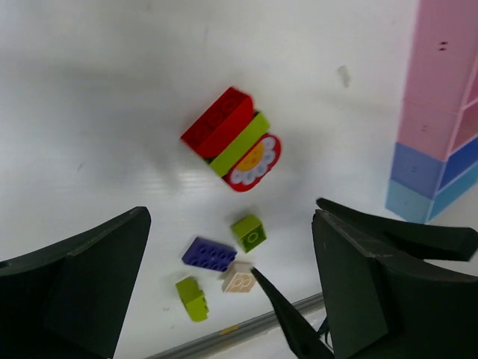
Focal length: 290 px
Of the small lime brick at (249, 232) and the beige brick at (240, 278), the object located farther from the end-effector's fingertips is the beige brick.
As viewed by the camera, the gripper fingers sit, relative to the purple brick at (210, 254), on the right.
